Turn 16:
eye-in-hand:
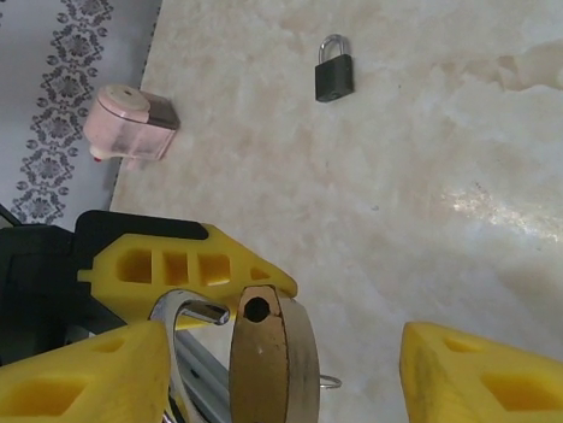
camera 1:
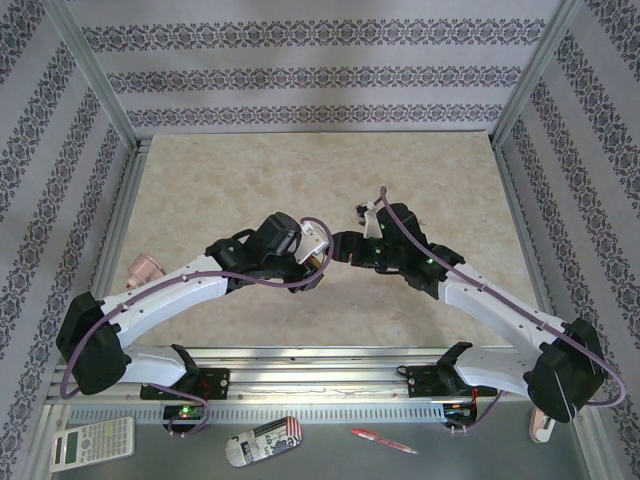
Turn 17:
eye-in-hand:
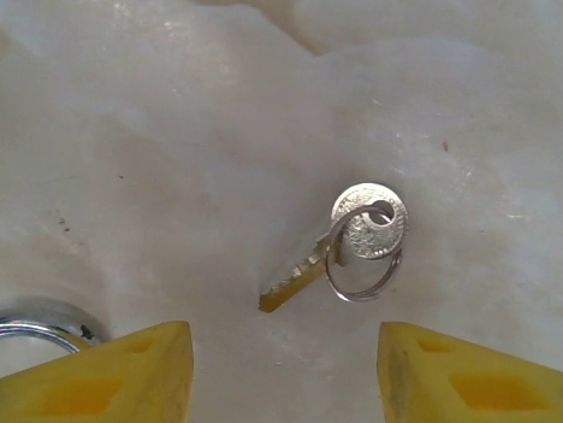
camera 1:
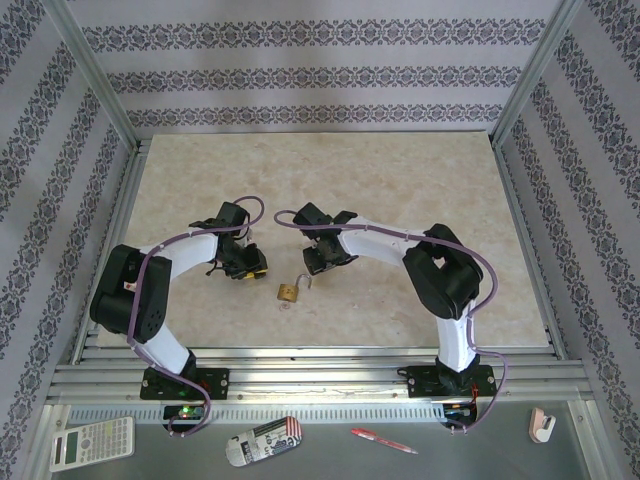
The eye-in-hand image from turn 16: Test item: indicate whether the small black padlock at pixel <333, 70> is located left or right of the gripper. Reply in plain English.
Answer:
With the gripper as reference, the small black padlock at pixel <333, 70> sits to the right.
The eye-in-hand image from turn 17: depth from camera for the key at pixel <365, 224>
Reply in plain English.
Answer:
Measured from the camera, the key at pixel <365, 224> is 4.1 inches away.
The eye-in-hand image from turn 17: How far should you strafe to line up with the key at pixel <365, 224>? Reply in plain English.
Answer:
To be in line with the key at pixel <365, 224>, the fingertips should slide 0.7 inches right.
